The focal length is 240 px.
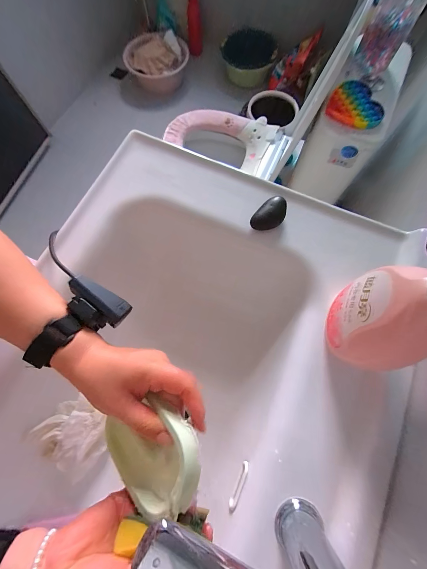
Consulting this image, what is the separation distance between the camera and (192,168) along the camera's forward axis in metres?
0.396

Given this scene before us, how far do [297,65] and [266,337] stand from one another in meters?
1.757

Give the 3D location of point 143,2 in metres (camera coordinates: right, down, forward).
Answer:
(-0.549, -2.222, 1.894)

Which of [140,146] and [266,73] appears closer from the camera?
[140,146]

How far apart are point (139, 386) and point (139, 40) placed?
223.5 centimetres

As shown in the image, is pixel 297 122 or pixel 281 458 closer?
pixel 281 458

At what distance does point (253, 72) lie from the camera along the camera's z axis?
1.697 metres

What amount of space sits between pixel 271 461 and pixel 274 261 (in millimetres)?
267

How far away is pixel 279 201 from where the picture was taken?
355mm

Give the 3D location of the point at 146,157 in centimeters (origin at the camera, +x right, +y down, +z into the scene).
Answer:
(-11.1, -21.1, 40.0)

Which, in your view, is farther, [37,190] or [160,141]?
[37,190]

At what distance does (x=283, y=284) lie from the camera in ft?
1.253

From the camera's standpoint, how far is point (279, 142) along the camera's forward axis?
0.965 metres

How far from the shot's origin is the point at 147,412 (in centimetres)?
22.7

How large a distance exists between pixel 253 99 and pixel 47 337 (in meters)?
1.496

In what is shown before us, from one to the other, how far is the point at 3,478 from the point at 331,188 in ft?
2.935

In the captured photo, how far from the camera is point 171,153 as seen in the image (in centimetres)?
40.0

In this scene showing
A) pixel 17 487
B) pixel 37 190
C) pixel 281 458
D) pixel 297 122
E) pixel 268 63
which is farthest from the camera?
pixel 37 190

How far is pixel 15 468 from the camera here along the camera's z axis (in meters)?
0.362

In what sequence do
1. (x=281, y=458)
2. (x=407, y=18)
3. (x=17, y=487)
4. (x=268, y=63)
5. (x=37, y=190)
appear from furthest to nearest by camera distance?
1. (x=37, y=190)
2. (x=268, y=63)
3. (x=407, y=18)
4. (x=17, y=487)
5. (x=281, y=458)

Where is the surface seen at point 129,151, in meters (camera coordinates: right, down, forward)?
(-0.139, -0.220, 0.399)

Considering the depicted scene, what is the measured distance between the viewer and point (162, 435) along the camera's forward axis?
22.2 centimetres

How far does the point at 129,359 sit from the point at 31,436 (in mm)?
262
